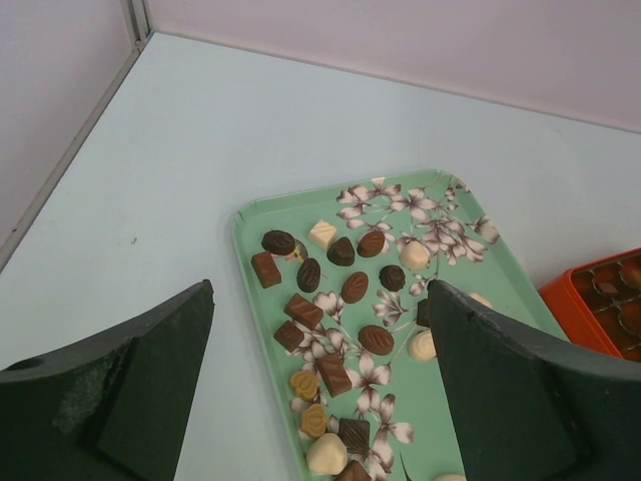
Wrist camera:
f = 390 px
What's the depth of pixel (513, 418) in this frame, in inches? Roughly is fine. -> 3
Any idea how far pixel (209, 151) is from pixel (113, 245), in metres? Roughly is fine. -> 0.16
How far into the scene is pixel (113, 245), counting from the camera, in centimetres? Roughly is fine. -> 40
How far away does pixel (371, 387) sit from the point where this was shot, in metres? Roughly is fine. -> 0.36
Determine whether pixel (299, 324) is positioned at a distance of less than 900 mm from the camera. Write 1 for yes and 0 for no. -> 1
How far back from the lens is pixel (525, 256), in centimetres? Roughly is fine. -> 48
